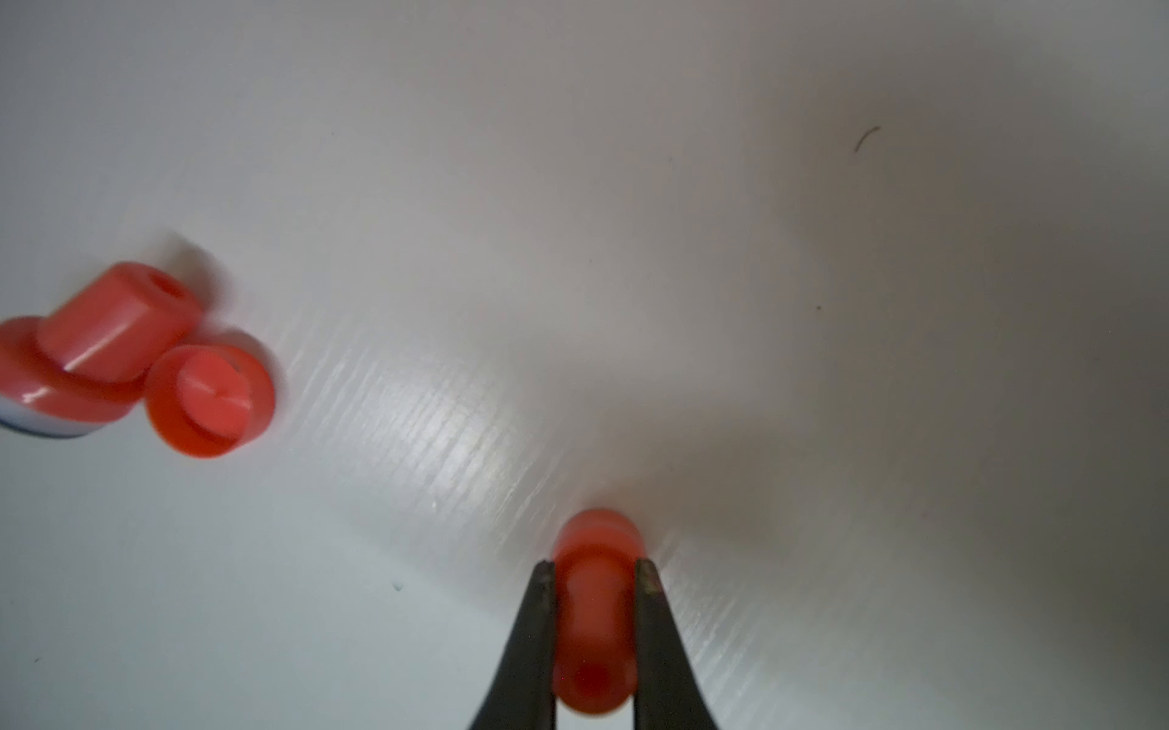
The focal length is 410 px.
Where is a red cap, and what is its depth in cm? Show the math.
Pixel: (209, 386)
Edges: (209, 345), (211, 457)
Span in the image = √((211 − 209)² + (457 − 345)²) = 112 px
True span ≈ 2.4 cm
Distance = focal length × true span / span in the image = 410 × 2.4 / 112 = 8.8 cm
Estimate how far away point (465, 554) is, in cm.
10.8
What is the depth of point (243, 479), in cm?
10.2
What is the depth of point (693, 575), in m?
0.113
